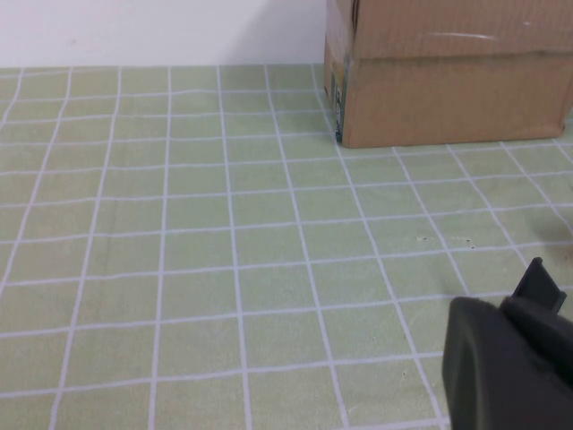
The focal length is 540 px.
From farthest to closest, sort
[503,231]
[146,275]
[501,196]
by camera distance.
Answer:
[501,196] → [503,231] → [146,275]

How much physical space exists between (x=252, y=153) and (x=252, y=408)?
0.240 meters

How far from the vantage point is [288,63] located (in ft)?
1.912

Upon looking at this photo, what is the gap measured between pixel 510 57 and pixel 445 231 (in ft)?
0.489

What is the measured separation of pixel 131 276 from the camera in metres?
0.356

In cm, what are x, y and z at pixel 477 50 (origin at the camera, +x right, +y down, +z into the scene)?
(14.7, -13.4, 41.5)

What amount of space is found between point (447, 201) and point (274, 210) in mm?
134

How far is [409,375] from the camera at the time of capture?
0.993ft

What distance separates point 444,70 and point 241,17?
0.223 meters

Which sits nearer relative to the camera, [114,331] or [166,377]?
[166,377]

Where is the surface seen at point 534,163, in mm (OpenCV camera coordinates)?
(211, -53, 459)

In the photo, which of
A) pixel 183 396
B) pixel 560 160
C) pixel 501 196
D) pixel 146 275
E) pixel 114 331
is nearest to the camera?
pixel 183 396

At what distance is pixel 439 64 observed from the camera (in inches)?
16.55

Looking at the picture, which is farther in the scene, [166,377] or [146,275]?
[146,275]

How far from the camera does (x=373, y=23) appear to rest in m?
0.394

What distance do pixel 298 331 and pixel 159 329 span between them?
3.25 inches

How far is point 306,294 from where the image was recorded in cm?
34.7

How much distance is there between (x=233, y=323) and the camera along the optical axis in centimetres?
32.8

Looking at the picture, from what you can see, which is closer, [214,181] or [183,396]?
[183,396]

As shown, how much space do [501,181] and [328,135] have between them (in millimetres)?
151

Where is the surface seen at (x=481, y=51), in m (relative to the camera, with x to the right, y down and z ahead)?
(0.150, -0.133, 0.416)

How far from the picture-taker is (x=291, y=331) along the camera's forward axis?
1.063 ft

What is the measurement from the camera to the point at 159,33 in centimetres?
54.9
